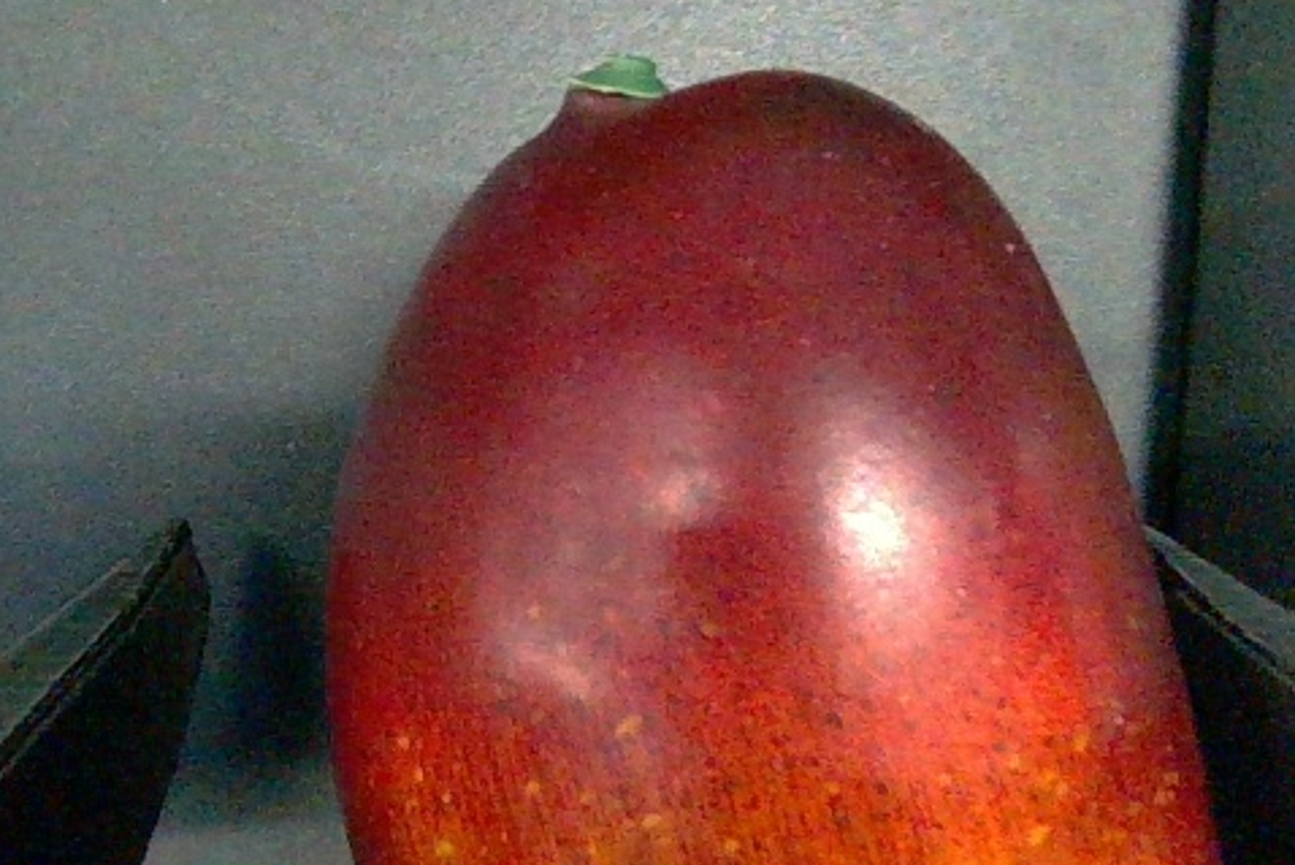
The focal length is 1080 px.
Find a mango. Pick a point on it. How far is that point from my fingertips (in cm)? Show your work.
Where the fingertips would meet: pixel (626, 551), depth ≈ 10.0 cm
Mango: pixel (757, 568), depth ≈ 6.5 cm
Ahead = object depth - fingertip depth = 6.5 - 10.0 = -3.5 cm
Right of the fingertips ≈ 0.5 cm
Down from the fingertips ≈ -0.7 cm
Straight-line distance = √(ahead² + right² + down²) = √((-3.5)² + 0.5² + (-0.7)²) = 3.6 cm
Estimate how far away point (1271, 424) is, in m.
0.109
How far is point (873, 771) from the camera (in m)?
0.062
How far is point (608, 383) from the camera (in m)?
0.068
